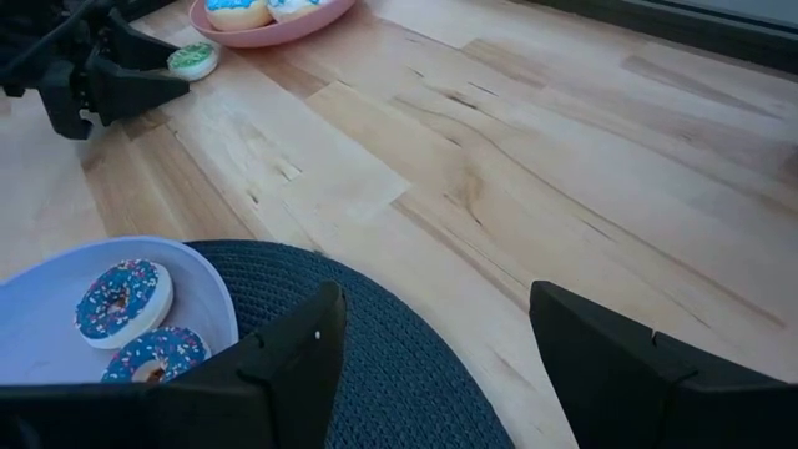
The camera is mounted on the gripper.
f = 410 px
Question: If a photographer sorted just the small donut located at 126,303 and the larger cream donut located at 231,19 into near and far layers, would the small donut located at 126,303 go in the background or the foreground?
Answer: the foreground

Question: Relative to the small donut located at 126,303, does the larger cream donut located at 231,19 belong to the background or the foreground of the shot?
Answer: the background

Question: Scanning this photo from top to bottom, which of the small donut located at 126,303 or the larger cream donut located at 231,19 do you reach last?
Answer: the small donut

